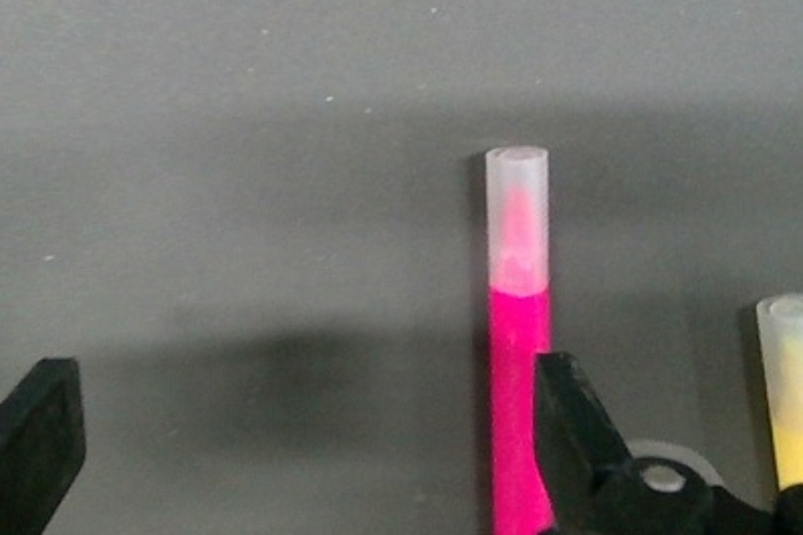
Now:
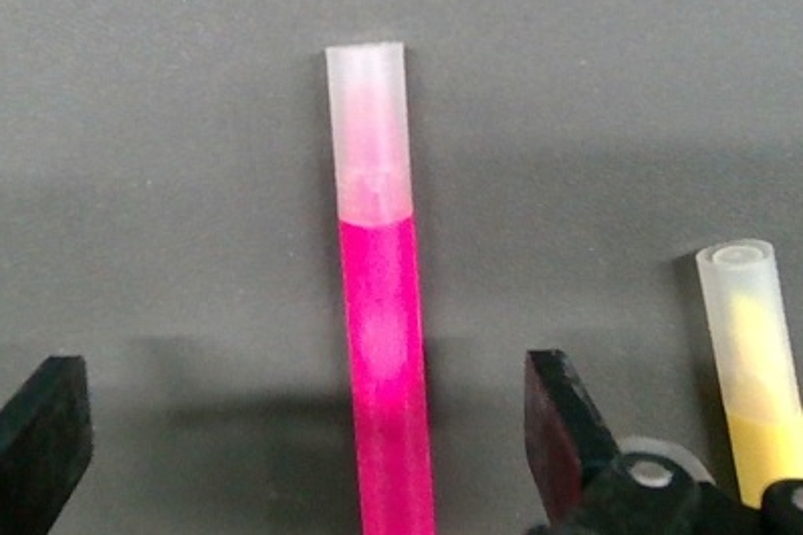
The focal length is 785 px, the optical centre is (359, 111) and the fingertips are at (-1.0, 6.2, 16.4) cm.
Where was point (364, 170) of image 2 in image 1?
[517, 252]
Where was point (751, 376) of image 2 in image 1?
[794, 400]
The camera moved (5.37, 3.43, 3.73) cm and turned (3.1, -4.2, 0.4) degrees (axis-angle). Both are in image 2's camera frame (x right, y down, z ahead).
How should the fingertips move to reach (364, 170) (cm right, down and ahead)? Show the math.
Match in image 1: (517, 252)
Lens distortion: small
With the camera's turn undone = (517, 252) rotated by (-3.1, 4.2, -0.4) degrees = (581, 298)
Disparity in x = 581 − 364 = 217 px
Pixels from centre = 581 − 359 = 222 px
Depth = (focal length × move right − pixels from centre × move ahead) ÷ disparity = (785 × 5.37 − 222 × 3.73) ÷ 217 = (4215.45 − 828.06) ÷ 217 = 3387.39 ÷ 217 = 15.6 cm
Right of the camera = (x − centre x) × depth ÷ focal length = (364 − 359) × 15.6 ÷ 785 = 0.1 cm
Down from the camera = (y − centre y) × depth ÷ focal length = (170 − 111) × 15.6 ÷ 785 = 1.2 cm
Offset = (right, down, depth) − fingertips = (0.1, 1.2, 15.6) − (-1.0, 6.2, 16.4) = (1.1, -5.0, -0.8) cm
Is that point where the fingertips would close? no
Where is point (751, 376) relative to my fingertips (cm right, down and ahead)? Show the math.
Match in image 1: (794, 400)
Lens distortion: small
With the camera's turn undone = (794, 400) rotated by (-3.1, 4.2, -0.4) degrees = (886, 460)
Disparity in x = 886 − 751 = 135 px
Pixels from centre = 886 − 359 = 527 px
Depth = (focal length × move right − pixels from centre × move ahead) ÷ disparity = (785 × 5.37 − 527 × 3.73) ÷ 135 = (4215.45 − 1965.71) ÷ 135 = 2249.74 ÷ 135 = 16.7 cm
Right of the camera = (x − centre x) × depth ÷ focal length = (751 − 359) × 16.7 ÷ 785 = 8.3 cm
Down from the camera = (y − centre y) × depth ÷ focal length = (376 − 111) × 16.7 ÷ 785 = 5.6 cm
Offset = (right, down, depth) − fingertips = (8.3, 5.6, 16.7) − (-1.0, 6.2, 16.4) = (9.3, -0.6, 0.3) cm
Is that point where the fingertips would close? no
